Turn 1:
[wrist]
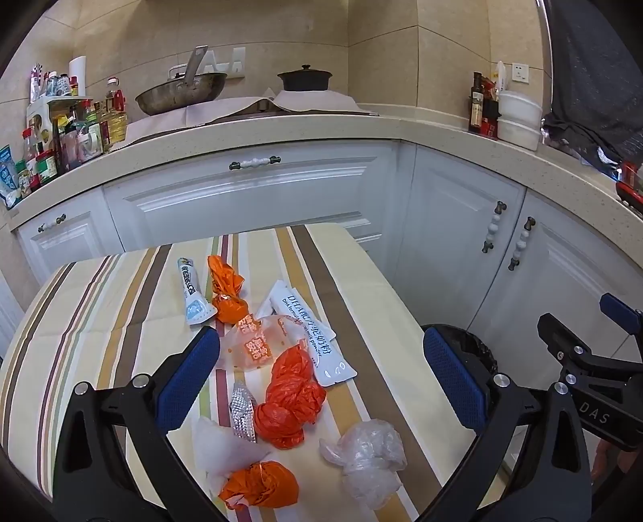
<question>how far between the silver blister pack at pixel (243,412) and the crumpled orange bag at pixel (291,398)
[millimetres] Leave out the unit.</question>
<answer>53</answer>
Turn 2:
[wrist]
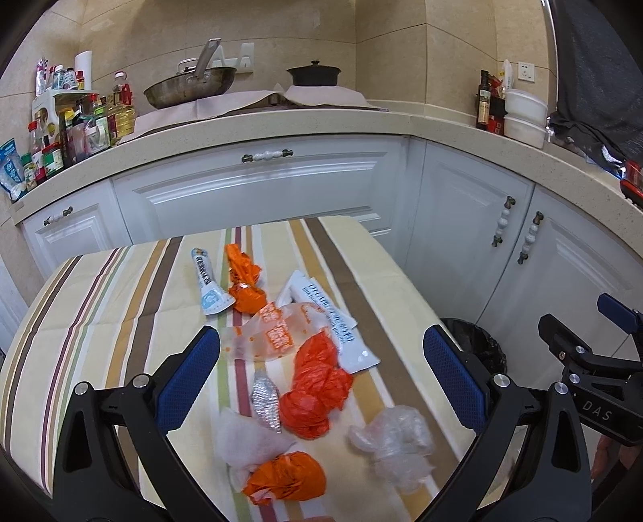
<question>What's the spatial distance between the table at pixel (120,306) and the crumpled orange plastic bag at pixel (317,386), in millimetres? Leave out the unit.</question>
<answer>329</answer>
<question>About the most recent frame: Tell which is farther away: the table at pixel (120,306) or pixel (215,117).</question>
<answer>pixel (215,117)</answer>
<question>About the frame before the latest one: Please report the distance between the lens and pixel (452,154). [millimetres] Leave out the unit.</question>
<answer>463</answer>
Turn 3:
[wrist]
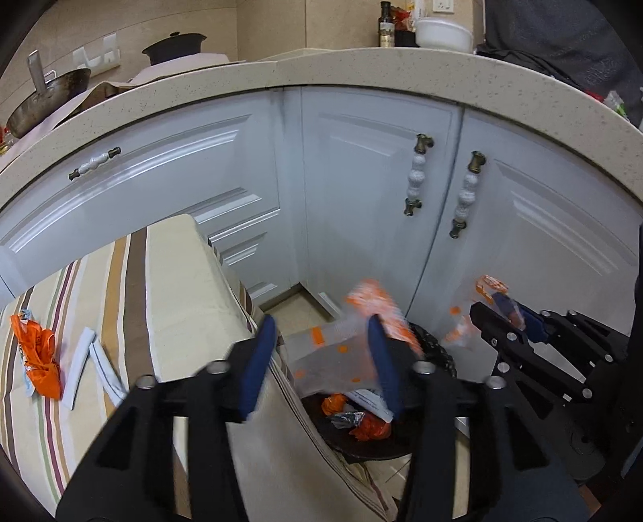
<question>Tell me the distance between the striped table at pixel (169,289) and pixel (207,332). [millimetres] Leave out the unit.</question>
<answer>75</answer>
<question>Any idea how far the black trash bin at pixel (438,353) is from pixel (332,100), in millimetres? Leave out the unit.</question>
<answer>493</answer>
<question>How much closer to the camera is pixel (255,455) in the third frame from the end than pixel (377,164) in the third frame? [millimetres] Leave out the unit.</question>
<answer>218</answer>
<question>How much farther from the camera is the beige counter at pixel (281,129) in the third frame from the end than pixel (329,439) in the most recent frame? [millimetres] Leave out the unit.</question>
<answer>187</answer>
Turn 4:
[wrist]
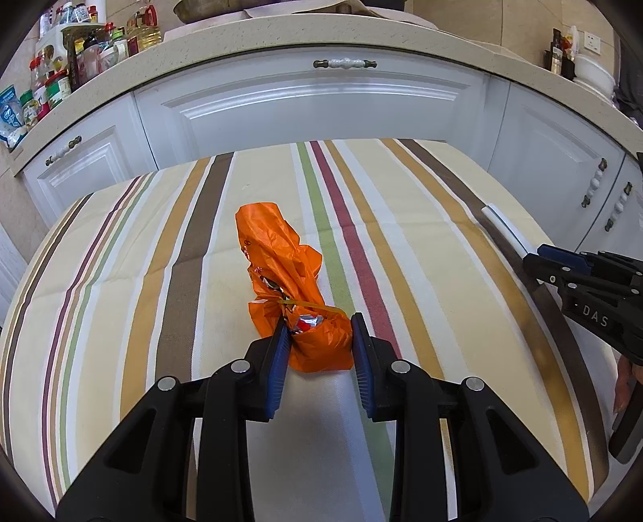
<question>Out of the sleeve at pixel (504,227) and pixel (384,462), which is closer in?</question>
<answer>pixel (384,462)</answer>
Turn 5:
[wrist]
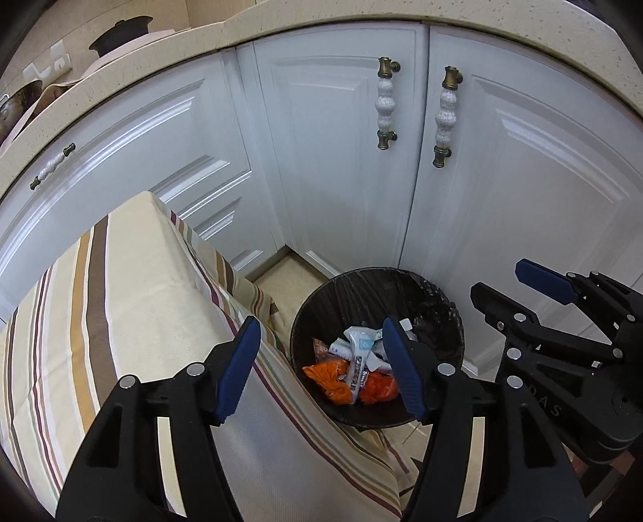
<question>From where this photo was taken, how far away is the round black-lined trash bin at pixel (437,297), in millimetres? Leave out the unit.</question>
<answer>377</answer>
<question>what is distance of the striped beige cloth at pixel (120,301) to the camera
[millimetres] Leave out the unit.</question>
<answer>151</answer>
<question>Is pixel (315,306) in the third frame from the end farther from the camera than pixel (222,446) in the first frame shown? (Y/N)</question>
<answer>Y</answer>
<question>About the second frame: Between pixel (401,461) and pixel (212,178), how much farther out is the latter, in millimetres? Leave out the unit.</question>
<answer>388</answer>
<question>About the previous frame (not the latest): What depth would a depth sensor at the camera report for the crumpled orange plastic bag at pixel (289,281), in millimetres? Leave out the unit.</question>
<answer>109</answer>
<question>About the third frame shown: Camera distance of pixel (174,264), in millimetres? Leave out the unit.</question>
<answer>241</answer>
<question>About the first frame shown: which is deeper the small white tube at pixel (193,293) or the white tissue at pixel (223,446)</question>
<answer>small white tube</answer>
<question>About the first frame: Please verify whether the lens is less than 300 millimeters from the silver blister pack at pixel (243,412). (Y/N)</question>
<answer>Y</answer>
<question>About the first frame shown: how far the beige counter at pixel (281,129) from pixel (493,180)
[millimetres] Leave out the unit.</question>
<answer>465</answer>
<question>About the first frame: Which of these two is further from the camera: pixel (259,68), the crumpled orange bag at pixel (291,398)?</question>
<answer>pixel (259,68)</answer>
